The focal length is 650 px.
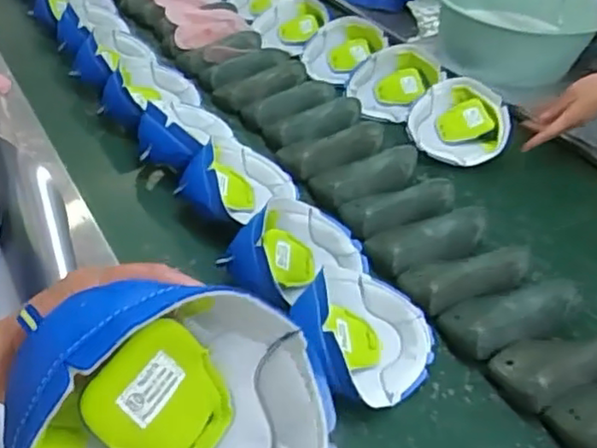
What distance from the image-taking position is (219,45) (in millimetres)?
1241

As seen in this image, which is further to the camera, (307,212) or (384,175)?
(384,175)

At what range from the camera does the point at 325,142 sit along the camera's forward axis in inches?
39.54

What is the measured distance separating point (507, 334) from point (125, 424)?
583mm

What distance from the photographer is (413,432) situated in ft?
2.228

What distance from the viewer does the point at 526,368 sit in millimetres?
744

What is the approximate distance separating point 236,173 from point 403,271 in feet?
0.874

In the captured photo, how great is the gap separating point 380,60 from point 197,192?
21.37 inches

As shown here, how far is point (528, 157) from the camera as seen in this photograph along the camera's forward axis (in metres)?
1.149

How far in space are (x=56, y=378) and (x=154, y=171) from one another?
713 millimetres

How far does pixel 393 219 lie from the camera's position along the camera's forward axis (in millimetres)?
934

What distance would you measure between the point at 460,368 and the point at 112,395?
22.36 inches

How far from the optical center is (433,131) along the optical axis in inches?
44.16

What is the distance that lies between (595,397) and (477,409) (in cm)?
11.6

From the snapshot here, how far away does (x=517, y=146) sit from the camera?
115.4 cm

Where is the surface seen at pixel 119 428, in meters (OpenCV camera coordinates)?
(-0.087, 0.099, 0.298)

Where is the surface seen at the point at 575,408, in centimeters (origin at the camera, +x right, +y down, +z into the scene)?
(27.5, 19.1, 72.0)

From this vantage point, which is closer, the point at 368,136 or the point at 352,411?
the point at 352,411

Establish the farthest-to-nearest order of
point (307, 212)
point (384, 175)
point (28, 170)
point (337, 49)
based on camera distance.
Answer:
1. point (337, 49)
2. point (384, 175)
3. point (307, 212)
4. point (28, 170)

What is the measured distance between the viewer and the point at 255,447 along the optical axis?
35.8 centimetres

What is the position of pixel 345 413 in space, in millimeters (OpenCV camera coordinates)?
(45, 200, 693)

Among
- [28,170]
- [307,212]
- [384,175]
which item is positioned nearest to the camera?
[28,170]
